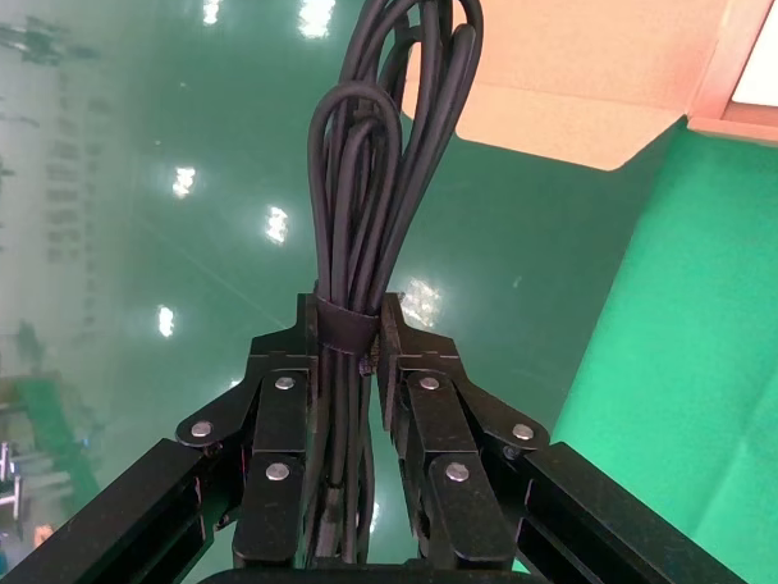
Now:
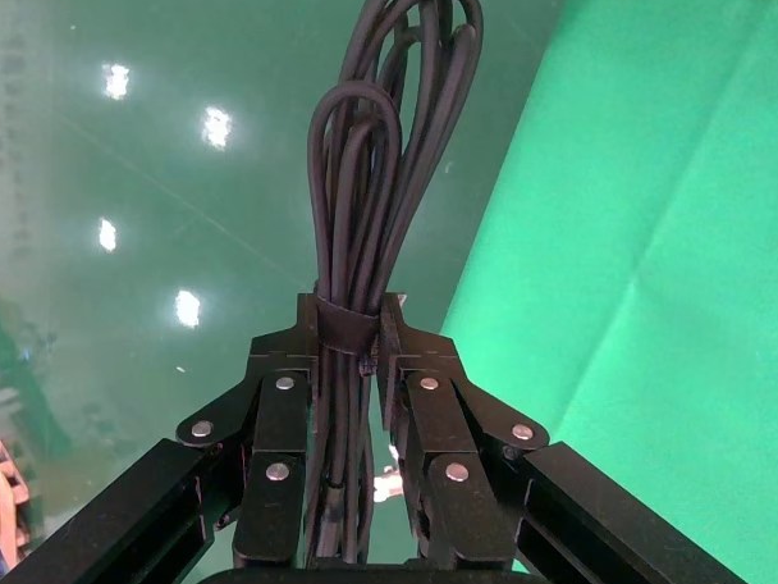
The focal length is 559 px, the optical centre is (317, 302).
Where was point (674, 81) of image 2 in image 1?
[770, 260]
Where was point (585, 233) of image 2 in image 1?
[687, 390]
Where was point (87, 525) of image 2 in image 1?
on the gripper
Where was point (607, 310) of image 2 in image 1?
[715, 466]
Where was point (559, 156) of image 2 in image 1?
[657, 317]
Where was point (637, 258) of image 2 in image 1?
[744, 418]
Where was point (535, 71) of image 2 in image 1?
[628, 237]
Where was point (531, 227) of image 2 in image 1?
[631, 379]
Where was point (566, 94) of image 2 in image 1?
[660, 261]
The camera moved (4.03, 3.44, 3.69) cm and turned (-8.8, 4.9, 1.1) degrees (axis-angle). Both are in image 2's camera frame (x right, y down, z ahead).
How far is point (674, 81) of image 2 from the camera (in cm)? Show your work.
Match in image 1: (770, 260)
Lens distortion: small
With the camera's turn undone = (770, 260) rotated by (8.8, -4.9, -1.1) degrees = (704, 169)
Shift in y = 169 - 81 = 88 px
Pixels from centre = 169 - 302 = -133 px
Depth = (focal length × move down - pixels from centre × move ahead) / shift = (559 × 3.44 - (-133) × 3.69) / 88 = (1922.96 - (-490.77)) / 88 = 2413.73 / 88 = 27.4 cm
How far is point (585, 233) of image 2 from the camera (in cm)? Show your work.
Match in image 1: (687, 390)
Lens distortion: small
With the camera's turn undone = (687, 390) rotated by (8.8, -4.9, -1.1) degrees = (619, 295)
Shift in y = 295 - 233 = 62 px
Pixels from centre = 295 - 302 = -7 px
Depth = (focal length × move down - pixels from centre × move ahead) / shift = (559 × 3.44 - (-7) × 3.69) / 62 = (1922.96 - (-25.83)) / 62 = 1948.79 / 62 = 31.4 cm
